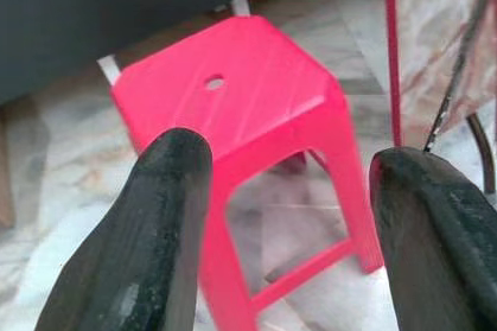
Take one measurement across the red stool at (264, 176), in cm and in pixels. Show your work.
Physical size ≈ 45.2 cm
Endpoints: (199, 32), (310, 278)
Apparent size = √((310 − 199)² + (278 − 32)²) = 270 px
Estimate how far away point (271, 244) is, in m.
0.986
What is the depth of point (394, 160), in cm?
9.5
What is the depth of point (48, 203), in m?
1.184
